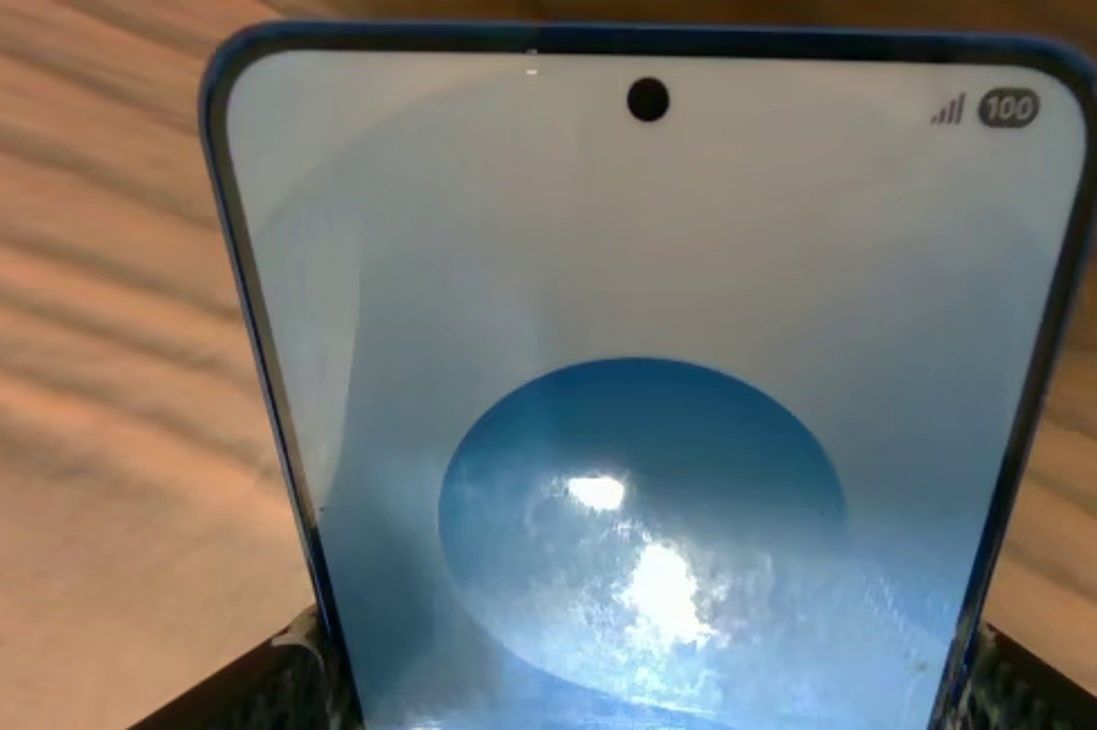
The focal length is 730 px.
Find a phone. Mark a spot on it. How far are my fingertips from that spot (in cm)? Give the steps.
Where the fingertips would meet: pixel (646, 663), depth ≈ 9.5 cm
Phone: pixel (659, 266), depth ≈ 6.5 cm
Ahead = object depth - fingertip depth = 6.5 - 9.5 = -3.0 cm
Right of the fingertips ≈ 0.2 cm
Down from the fingertips ≈ -4.6 cm
Straight-line distance = √(ahead² + right² + down²) = √((-3.0)² + 0.2² + (-4.6)²) = 5.5 cm
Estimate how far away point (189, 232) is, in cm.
9.5
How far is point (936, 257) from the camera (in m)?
0.064
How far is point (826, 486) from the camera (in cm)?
7.4
